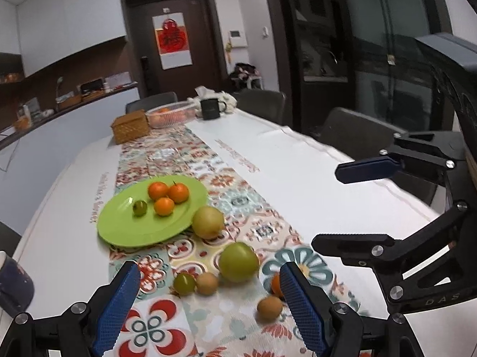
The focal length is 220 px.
Input: If a card slides sideways across the lens and the green apple is still visible after the small green fruit seen at [140, 207] is hidden, which side did the card come from, left or right?
Output: left
Input: In the OpenGL convention, where the camera looks down the negative z axis, which object has a z value nearer to zero, the yellow pear or the black mug?
Output: the yellow pear
Input: Suppose the picture is drawn on a screen starting at its bottom row. Which shows up first, the black mug or the small green fruit seen at [140, 207]?
Output: the small green fruit
Input: If a photographer sorted just the black mug and the small green fruit seen at [140, 207] into near and far layers, would the black mug go in the background or the foreground?
Output: the background
Input: For someone facing the lens head-on, which arm, left or right, could reach the small green fruit seen at [140, 207] without crossing their body?
Output: right
